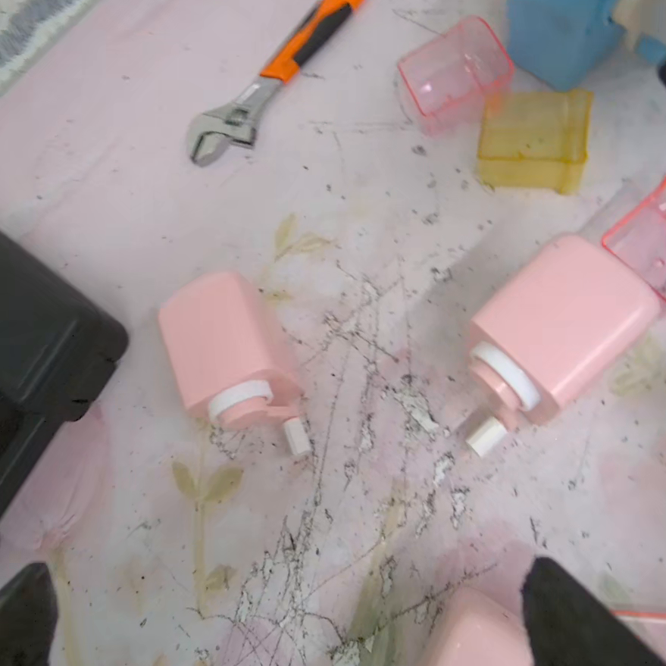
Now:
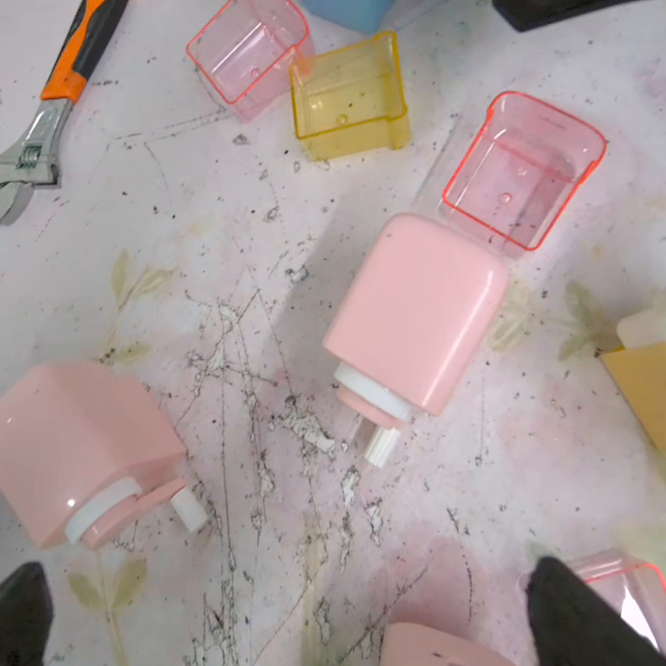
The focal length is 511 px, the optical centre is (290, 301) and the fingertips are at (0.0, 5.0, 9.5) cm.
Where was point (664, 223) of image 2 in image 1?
out of view
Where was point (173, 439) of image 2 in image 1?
[298, 374]
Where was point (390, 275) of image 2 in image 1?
[551, 277]
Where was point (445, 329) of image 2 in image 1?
[591, 335]
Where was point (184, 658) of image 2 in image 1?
[253, 564]
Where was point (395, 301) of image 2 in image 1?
[550, 301]
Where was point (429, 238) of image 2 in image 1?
[594, 256]
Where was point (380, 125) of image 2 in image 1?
[556, 166]
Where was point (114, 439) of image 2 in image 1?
[267, 346]
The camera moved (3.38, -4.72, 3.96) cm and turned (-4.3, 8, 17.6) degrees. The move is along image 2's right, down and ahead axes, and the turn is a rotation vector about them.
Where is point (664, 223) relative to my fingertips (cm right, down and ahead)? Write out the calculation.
Match in image 1: out of view, so can't triangulate
Depth ≈ 25.0 cm
Right of the camera ≈ 18.4 cm
Down from the camera ≈ -3.6 cm
Offset = (right, down, depth) − fingertips = (18.4, -3.6, 25.0) − (0.0, 5.0, 9.5) = (18.4, -8.6, 15.5) cm
If I closed now, would that point be between the fingertips? no
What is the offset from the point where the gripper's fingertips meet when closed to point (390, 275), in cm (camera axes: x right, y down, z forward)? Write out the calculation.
Match in image 1: (551, 277)
Lens distortion: small
Without the rotation = (551, 277) rotated by (4.3, -8, -17.6) degrees = (446, 177)
Shift in y = 177 − 275 = -98 px
Pixels from centre = 177 − 301 = -124 px
Depth = (focal length × move down − pixels from centre × move ahead) ÷ shift = (511 × (-4.72) − (-124) × 3.96) ÷ (-98) = (-2411.92 − (-491.04)) ÷ (-98) = -1920.88 ÷ (-98) = 19.6 cm
Right of the camera = (x − centre x) × depth ÷ focal length = (390 − 290) × 19.6 ÷ 511 = 3.8 cm
Down from the camera = (y − centre y) × depth ÷ focal length = (275 − 301) × 19.6 ÷ 511 = -1.0 cm
Offset = (right, down, depth) − fingertips = (3.8, -1.0, 19.6) − (0.0, 5.0, 9.5) = (3.8, -6.0, 10.1) cm
If I closed now, would that point be between the fingertips? no
